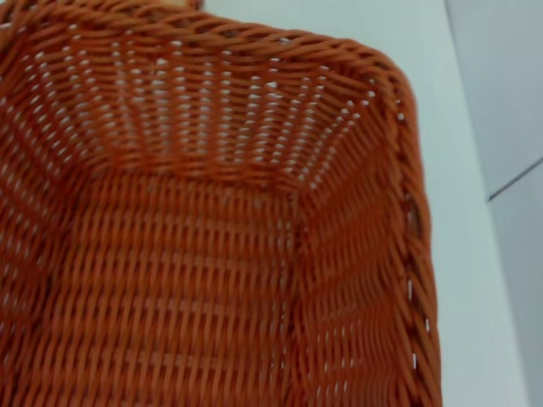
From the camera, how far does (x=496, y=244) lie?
15.04 inches

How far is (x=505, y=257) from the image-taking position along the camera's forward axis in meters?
0.372

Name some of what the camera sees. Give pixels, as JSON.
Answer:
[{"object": "basket", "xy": [213, 220]}]

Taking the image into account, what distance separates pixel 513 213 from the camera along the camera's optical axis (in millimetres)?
369

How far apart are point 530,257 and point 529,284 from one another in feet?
0.059

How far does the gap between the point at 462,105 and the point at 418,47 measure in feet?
0.215

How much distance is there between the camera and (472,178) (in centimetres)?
40.8

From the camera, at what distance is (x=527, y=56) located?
0.378 m

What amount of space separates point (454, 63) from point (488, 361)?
26.3 centimetres

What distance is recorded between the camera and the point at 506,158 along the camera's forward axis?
15.12 inches

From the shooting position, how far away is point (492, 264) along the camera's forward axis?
37.6 cm

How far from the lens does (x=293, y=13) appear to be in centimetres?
42.7

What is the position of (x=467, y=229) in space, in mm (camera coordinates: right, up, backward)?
(141, -18, -384)

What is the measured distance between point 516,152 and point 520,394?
6.57 inches

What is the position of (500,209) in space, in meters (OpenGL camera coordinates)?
(0.165, -0.003, -0.384)
